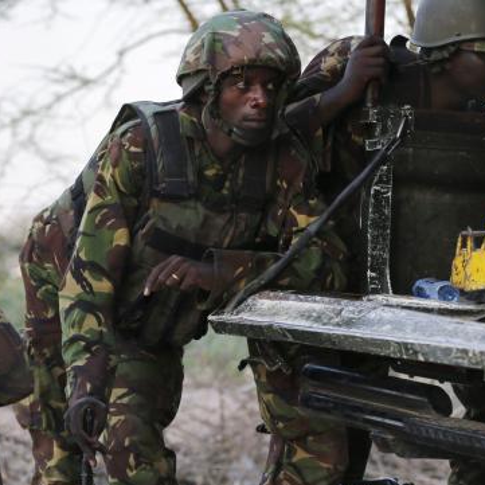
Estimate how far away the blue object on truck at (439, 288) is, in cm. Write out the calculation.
Opposite edges: (412, 287), (460, 294)
Real size ≈ 13.9 cm
Size in the image = √((460 - 412)² + (294 - 287)²) = 49 px
Focal length ≈ 1650 px
Depth = focal length · real size / size in the image = 1650 · 13.9 / 49 = 468.1 cm
